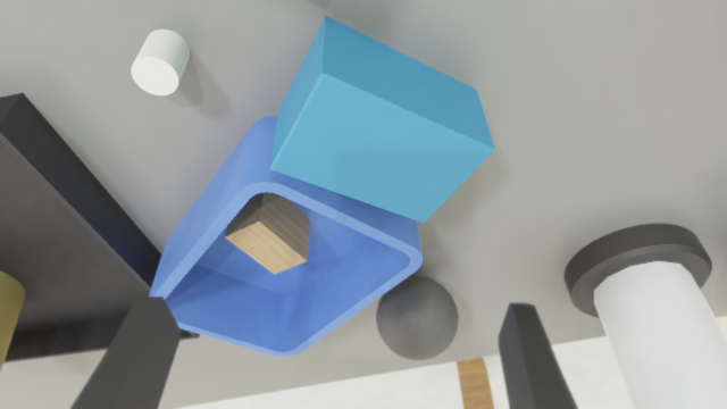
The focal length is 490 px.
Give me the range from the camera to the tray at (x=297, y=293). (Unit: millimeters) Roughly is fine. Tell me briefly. Roughly 362 millimeters.
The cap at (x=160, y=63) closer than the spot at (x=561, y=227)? yes
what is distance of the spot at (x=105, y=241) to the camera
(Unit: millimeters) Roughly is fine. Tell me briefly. The depth is 275 millimeters.
